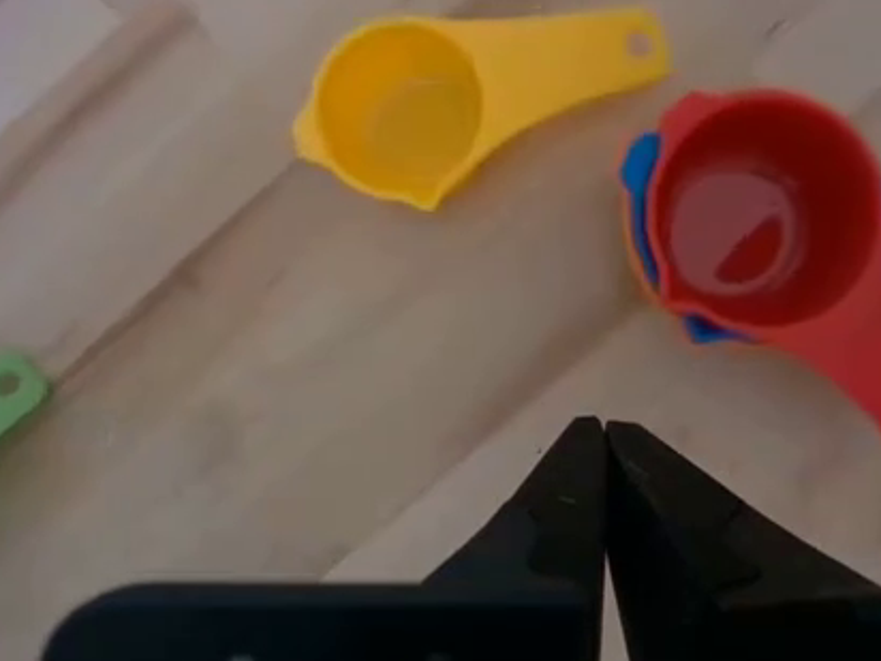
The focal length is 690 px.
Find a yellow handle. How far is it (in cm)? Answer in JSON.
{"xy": [557, 60], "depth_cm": 24.9}
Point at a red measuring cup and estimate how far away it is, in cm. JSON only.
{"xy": [766, 219], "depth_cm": 25.8}
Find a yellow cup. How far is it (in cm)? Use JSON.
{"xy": [435, 86], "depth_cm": 27.5}
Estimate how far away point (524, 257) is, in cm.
28.3
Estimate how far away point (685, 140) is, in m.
0.219
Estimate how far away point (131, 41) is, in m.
0.287
